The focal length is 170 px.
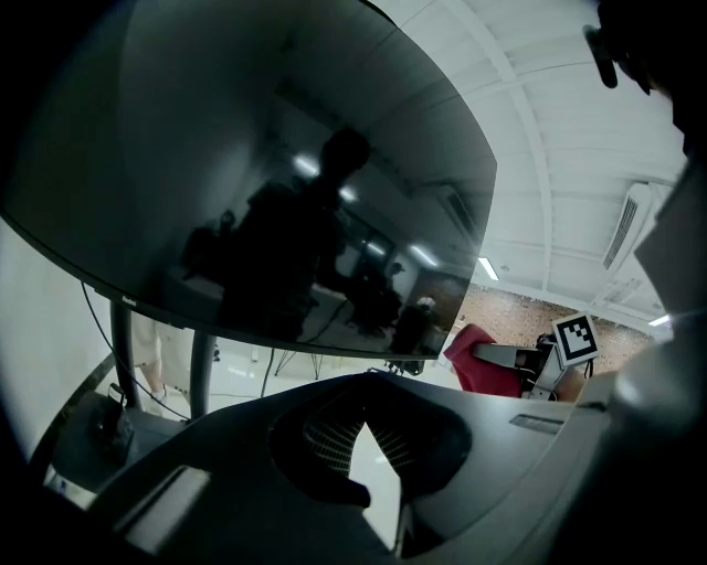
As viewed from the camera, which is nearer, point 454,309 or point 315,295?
point 315,295

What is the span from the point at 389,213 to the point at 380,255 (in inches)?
2.58

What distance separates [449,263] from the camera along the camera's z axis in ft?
1.132

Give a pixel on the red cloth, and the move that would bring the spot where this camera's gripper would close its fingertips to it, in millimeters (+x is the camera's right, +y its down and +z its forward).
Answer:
(474,359), offset (186, 69, 119)

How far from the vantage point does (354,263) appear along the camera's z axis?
8.97 inches

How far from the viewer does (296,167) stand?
0.159 m

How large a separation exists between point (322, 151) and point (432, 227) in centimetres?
23.0

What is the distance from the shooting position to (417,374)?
1759mm

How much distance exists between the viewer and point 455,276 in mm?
371

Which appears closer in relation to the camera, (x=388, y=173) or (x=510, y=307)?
(x=388, y=173)

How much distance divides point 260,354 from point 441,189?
192.9 centimetres

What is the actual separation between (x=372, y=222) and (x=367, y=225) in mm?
11

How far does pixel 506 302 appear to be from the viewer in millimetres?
3206

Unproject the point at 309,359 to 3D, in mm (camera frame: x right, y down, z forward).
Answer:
(-562, 892, 1866)

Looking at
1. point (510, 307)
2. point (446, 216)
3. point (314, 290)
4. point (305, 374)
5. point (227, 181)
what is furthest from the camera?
point (510, 307)

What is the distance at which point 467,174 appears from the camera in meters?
0.320

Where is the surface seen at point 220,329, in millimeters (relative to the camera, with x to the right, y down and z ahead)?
(-157, 51, 158)

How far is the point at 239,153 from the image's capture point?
124 millimetres

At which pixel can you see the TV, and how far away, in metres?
[255, 166], 0.137 metres
